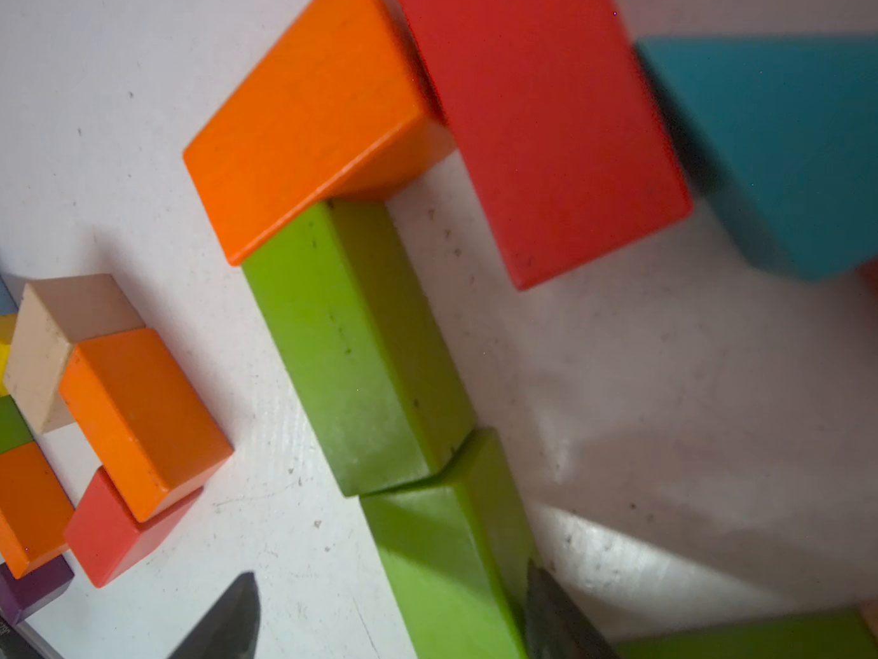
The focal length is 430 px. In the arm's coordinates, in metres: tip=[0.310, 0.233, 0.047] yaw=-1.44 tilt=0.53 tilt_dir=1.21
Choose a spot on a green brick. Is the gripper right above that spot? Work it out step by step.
Green brick: at (458, 603)
Where the gripper would land: (421, 564)
Error right in the picture ≈ 0.009 m
Error up in the picture ≈ -0.007 m
Picture right, in the arm's axes = (cos(yaw), sin(yaw)) = (cos(-1.44), sin(-1.44)) = (0.130, -0.991)
Picture up, in the arm's axes = (-sin(yaw), cos(yaw)) = (0.991, 0.130)
Move = error right * picture right + error up * picture up = 0.009 * (0.130, -0.991) + (-0.007) * (0.991, 0.130) = (-0.006, -0.010) m
Target = tip + move = (0.310, 0.233) + (-0.006, -0.010) = (0.304, 0.223) m
Distance to move = sqrt((-0.006)^2 + (-0.010)^2) = 0.012 m
Lined up (within 0.02 m)? 0.012 < 0.02, so yes
